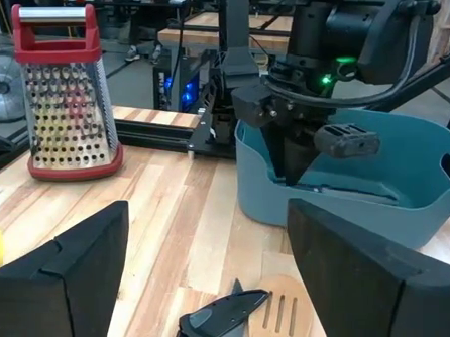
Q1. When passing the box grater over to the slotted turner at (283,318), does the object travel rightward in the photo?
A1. Yes.

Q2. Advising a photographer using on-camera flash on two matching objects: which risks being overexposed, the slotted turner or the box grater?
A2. The slotted turner.

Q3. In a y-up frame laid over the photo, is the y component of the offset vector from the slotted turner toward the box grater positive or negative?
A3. Positive.

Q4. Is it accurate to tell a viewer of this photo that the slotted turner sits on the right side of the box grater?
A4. Yes.

